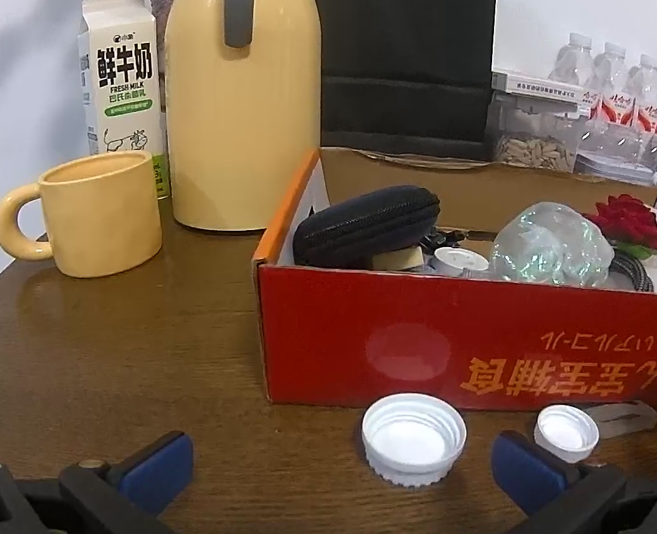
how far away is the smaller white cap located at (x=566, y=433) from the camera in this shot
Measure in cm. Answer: 17.7
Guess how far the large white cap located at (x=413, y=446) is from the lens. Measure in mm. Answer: 167
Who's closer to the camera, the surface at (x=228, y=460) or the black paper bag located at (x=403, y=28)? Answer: surface at (x=228, y=460)
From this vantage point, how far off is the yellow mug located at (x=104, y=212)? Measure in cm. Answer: 31.1
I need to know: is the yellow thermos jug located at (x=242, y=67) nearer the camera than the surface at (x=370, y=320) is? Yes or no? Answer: no
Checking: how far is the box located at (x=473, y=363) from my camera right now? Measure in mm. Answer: 189
